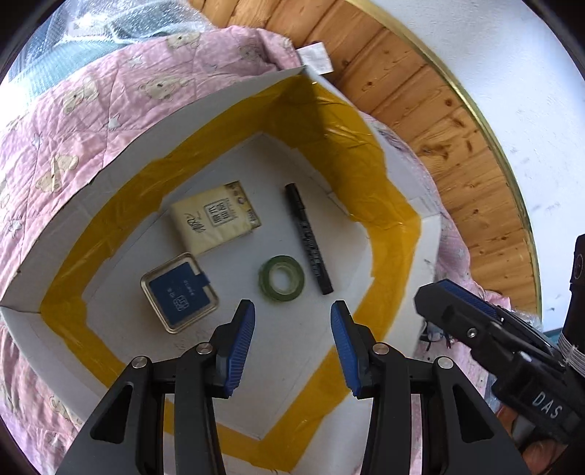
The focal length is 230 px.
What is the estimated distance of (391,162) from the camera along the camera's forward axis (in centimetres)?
21.3

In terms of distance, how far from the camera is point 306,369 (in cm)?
22.0

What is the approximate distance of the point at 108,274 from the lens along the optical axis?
0.154m

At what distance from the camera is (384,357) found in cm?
7.1

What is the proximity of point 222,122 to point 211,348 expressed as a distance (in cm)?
16.6

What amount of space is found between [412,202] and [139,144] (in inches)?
10.43

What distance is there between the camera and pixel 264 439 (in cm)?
16.4

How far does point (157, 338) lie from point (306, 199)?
0.229m

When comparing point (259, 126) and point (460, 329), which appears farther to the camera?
point (259, 126)

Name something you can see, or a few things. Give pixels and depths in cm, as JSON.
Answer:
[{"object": "tan packet", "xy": [214, 217], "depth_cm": 19.4}, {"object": "black marker", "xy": [309, 239], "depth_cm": 25.5}, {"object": "blue tin", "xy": [179, 292], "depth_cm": 14.3}]

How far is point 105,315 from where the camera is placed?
14.4 cm

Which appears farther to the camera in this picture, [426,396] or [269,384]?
[269,384]

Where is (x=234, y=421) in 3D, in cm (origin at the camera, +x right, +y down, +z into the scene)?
(-5.7, 17.0, 16.5)

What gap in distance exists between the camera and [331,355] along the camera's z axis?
20.7 centimetres

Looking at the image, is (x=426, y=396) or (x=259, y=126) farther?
(x=259, y=126)

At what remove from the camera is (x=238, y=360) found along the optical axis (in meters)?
0.081

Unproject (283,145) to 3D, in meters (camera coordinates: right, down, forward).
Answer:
(-0.011, -0.133, 0.270)

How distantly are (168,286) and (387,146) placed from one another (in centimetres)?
23.7
